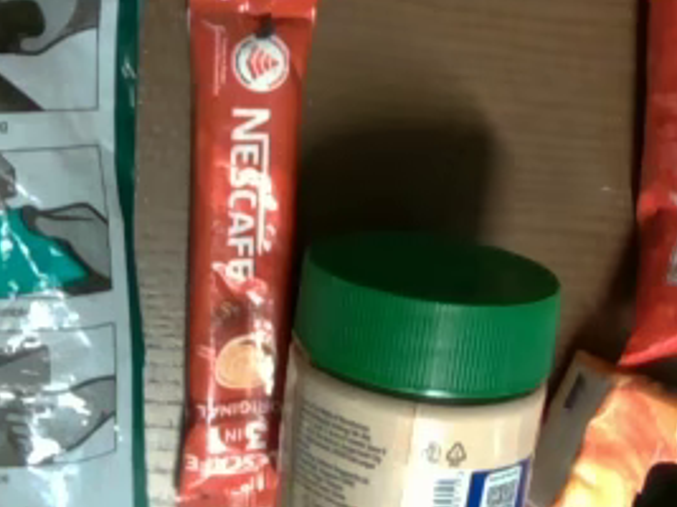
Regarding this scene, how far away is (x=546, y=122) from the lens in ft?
0.823

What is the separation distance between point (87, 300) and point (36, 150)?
0.041 metres

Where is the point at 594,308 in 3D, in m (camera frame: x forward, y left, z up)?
(0.276, -0.083, -0.017)

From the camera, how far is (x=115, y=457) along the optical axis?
22.8cm

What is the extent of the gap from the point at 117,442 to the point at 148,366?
0.022m

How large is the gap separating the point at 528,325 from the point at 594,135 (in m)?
0.090

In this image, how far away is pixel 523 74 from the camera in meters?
0.244

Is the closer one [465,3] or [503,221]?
[465,3]

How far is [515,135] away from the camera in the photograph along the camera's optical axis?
0.249 m

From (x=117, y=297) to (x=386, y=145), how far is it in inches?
3.41

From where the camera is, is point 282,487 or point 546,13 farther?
point 546,13

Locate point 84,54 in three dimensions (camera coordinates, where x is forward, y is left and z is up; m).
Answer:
(0.198, 0.063, 0.049)

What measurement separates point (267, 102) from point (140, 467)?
0.361 feet

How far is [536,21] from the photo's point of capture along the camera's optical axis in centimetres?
24.0

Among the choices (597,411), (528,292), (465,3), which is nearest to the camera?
(528,292)

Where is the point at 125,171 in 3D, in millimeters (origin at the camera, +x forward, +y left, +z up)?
(214, 57, 22)

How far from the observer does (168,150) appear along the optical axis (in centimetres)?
21.9

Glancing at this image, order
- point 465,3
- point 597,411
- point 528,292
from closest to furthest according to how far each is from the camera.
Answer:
point 528,292, point 465,3, point 597,411

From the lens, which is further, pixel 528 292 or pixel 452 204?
pixel 452 204

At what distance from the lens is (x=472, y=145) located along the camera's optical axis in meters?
0.246

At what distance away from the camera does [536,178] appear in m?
0.255

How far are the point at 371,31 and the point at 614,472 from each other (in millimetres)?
151

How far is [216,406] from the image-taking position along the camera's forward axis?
23.5cm
